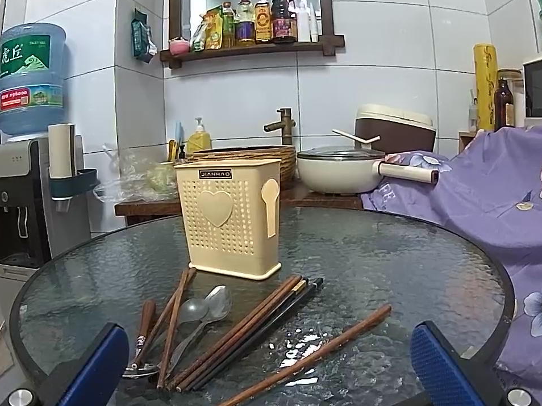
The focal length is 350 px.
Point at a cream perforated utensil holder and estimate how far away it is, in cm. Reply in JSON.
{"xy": [231, 217], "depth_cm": 46.5}
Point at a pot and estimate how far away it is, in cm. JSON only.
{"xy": [338, 178], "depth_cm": 99.7}
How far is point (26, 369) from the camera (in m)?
0.260
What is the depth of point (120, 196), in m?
1.094
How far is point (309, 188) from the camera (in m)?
1.164
